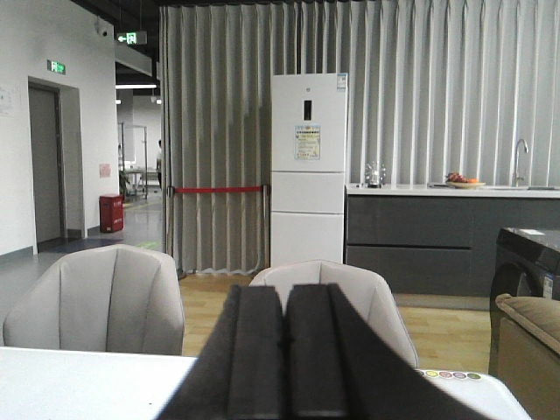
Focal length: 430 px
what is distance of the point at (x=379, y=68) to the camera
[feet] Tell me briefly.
Approximately 12.3 ft.
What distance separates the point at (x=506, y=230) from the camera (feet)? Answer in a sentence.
That's 7.2 ft.
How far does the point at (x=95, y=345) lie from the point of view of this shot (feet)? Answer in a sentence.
The camera is 4.1 ft from the point at (x=95, y=345).
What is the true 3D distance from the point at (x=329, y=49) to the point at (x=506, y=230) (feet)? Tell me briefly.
Around 7.6 ft, point to point.
